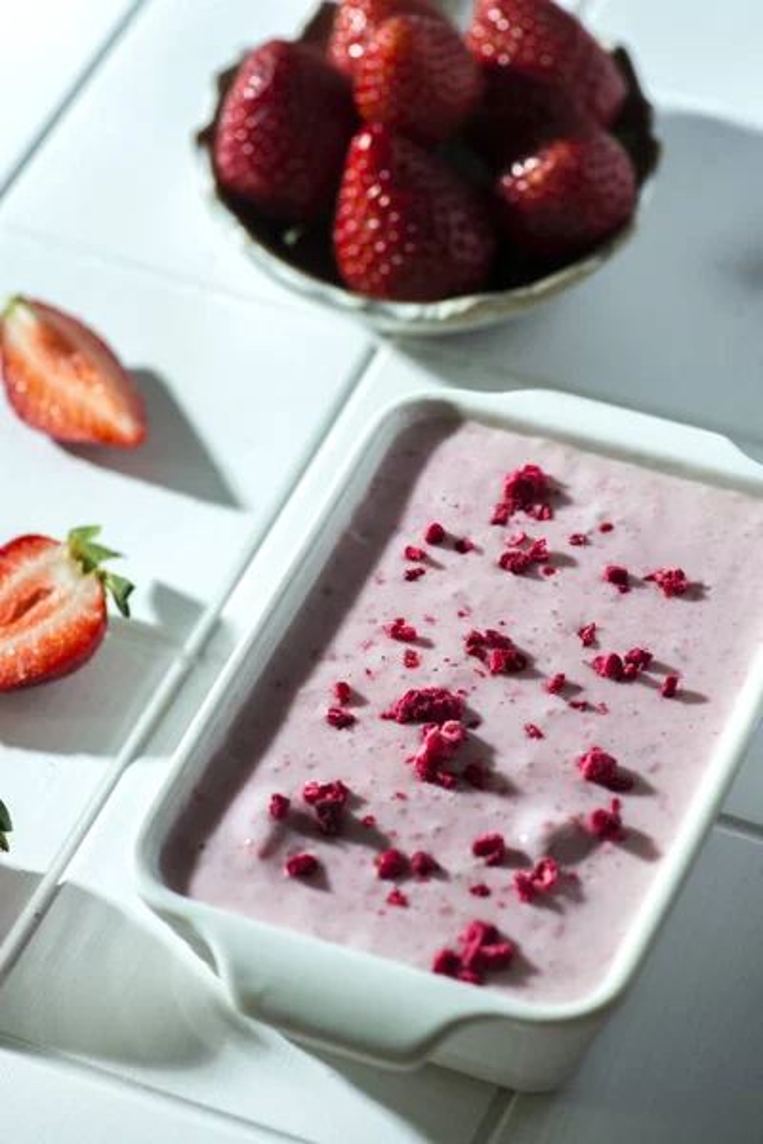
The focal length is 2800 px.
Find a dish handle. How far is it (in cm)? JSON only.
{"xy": [342, 998], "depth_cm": 45.0}
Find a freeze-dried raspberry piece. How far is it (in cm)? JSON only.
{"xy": [428, 706], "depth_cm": 48.2}
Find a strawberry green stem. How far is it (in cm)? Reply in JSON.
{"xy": [94, 563], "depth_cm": 54.6}
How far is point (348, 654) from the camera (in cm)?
49.5
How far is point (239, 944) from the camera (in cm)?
45.4
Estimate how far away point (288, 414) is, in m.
0.591
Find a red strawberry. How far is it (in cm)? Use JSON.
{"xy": [285, 132], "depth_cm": 59.4}
